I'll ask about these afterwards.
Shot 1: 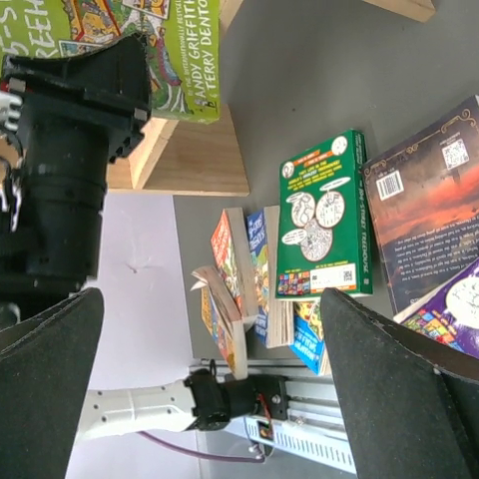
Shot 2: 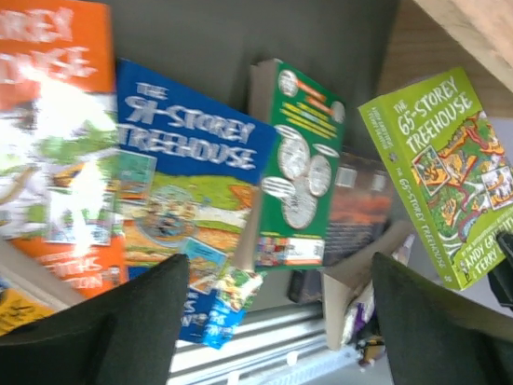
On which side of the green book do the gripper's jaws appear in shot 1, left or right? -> Left.
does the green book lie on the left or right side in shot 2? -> Right.
